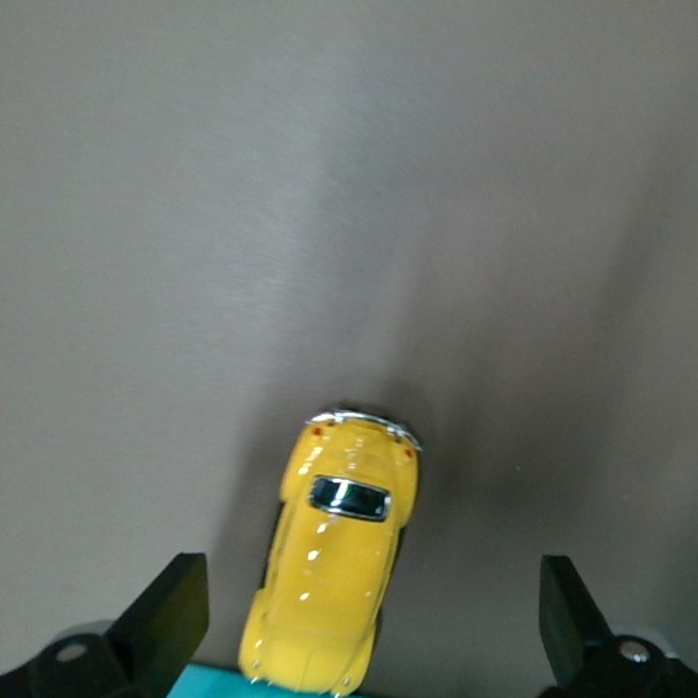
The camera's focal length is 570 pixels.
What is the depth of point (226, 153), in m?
0.19
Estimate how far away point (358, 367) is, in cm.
20.4
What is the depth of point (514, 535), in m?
0.22
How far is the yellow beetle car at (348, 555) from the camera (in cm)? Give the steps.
Actual size ≈ 3.7 cm
Opposite edges: (275, 537), (392, 567)
Size in the image = √((392 - 275)² + (567 - 537)²) = 121 px
Distance = focal length × actual size / size in the image = 570 × 3.7 / 121 = 17.4 cm
